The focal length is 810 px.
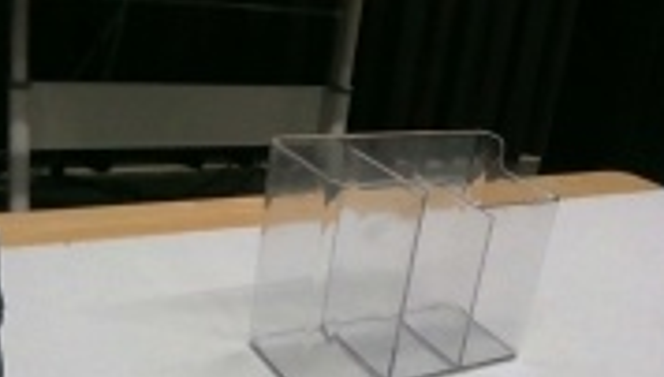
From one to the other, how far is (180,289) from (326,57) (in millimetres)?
1974

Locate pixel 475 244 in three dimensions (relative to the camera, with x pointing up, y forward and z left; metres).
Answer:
(-0.025, 0.360, -0.064)

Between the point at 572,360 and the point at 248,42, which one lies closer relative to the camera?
the point at 572,360

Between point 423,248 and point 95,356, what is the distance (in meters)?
0.152

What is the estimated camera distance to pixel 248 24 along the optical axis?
218.7 cm

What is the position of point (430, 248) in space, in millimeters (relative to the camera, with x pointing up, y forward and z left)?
(-26, 346, -42)

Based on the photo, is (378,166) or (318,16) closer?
(378,166)

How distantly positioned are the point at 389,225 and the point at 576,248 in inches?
10.94

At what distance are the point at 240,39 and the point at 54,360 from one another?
6.278 ft

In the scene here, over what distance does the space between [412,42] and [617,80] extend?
1.005 metres

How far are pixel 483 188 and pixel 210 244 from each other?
17.0 cm

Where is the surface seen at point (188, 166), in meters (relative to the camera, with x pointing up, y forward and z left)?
(0.067, 2.455, 0.435)

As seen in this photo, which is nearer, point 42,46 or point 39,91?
point 39,91

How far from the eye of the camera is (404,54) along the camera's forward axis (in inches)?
100.16

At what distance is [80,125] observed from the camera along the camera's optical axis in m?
1.767

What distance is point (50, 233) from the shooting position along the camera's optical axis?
0.517 meters

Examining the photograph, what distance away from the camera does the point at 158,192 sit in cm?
222.5

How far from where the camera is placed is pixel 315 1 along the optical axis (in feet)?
7.403

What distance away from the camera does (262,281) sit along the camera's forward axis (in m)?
0.362

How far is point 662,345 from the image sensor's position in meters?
0.441

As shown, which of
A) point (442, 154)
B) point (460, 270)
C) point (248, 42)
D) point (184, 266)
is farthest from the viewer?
point (248, 42)

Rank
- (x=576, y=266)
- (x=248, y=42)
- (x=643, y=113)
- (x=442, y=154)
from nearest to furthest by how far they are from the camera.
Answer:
(x=442, y=154), (x=576, y=266), (x=643, y=113), (x=248, y=42)

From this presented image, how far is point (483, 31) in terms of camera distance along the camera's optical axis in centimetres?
266.7
